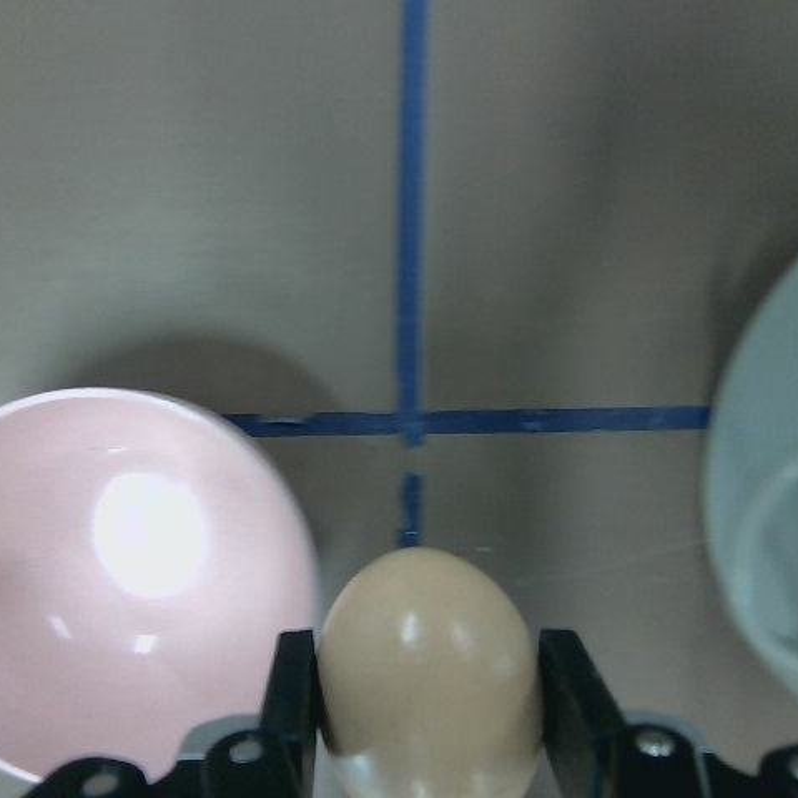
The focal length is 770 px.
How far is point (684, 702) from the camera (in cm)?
34.8
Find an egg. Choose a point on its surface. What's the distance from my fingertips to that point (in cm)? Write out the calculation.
Where the fingertips would meet: pixel (425, 678), depth ≈ 16.0 cm
Egg: pixel (424, 660), depth ≈ 13.5 cm
Forward = object depth - fingertip depth = 13.5 - 16.0 = -2.5 cm
Right of the fingertips ≈ -0.2 cm
Down from the fingertips ≈ -1.2 cm
Distance = sqrt(forward^2 + right^2 + down^2) = sqrt((-2.5)^2 + (-0.2)^2 + (-1.2)^2) = 2.8 cm
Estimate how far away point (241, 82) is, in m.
0.30
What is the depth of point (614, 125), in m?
0.30
